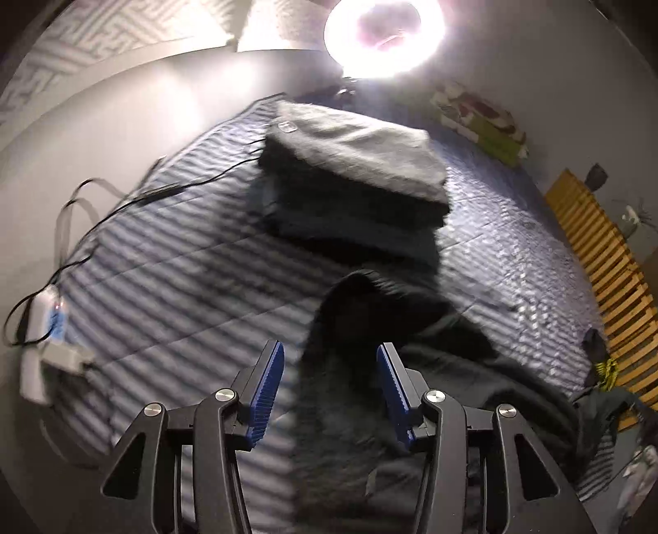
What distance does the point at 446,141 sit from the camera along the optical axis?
819 millimetres

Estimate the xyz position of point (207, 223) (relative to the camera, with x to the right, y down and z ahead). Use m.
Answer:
(-0.174, -0.079, 0.321)

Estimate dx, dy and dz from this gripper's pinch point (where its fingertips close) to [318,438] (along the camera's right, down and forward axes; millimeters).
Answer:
(-13, 118, 79)

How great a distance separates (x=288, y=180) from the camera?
318mm

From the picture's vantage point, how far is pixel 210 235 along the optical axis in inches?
12.19

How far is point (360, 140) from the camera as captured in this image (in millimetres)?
322

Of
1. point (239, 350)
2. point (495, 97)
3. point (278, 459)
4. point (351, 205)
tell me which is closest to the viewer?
point (278, 459)

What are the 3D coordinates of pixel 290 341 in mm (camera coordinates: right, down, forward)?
(-43, 66, 261)

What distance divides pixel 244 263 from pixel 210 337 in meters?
0.103

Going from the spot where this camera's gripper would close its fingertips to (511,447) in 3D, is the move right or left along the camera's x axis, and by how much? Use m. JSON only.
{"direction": "right", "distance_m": 0.053}

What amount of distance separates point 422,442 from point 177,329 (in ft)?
0.842

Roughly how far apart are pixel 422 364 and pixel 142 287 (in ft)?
1.078

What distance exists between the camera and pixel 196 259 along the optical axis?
0.285 meters

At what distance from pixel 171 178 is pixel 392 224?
37.9 centimetres

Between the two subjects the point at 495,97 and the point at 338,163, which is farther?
the point at 495,97

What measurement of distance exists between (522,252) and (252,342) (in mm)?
609

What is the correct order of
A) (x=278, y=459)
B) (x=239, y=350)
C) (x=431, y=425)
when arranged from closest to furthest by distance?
(x=431, y=425) < (x=278, y=459) < (x=239, y=350)

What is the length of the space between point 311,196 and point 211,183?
0.190m

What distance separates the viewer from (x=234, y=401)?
0.238 feet

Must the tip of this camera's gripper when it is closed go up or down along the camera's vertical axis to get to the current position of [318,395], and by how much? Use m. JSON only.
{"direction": "down", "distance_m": 0.081}

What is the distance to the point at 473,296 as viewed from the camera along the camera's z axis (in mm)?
361

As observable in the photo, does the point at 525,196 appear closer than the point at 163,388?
No

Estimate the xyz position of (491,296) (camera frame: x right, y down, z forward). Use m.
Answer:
(0.272, 0.029, 0.371)

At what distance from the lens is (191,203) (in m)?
0.338

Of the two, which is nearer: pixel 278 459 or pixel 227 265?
pixel 278 459

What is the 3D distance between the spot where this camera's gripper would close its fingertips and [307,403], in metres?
0.133

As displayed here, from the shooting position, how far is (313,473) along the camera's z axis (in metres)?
0.187
